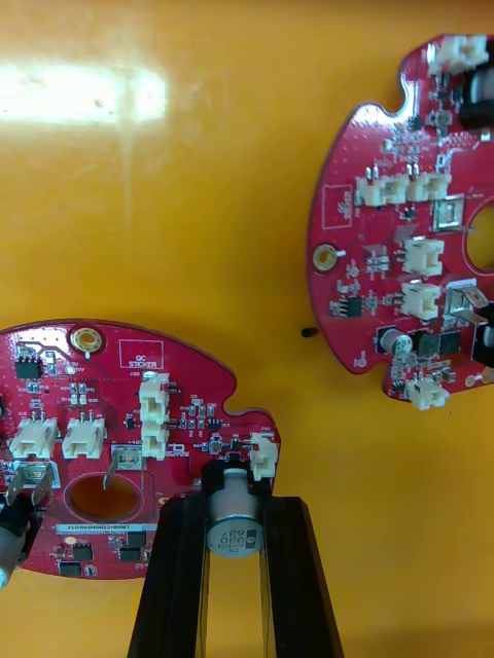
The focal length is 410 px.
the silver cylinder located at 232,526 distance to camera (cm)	9.3
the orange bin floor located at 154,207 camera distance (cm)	10.2
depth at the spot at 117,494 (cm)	10.9
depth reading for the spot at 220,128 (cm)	9.8
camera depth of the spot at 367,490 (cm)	13.9
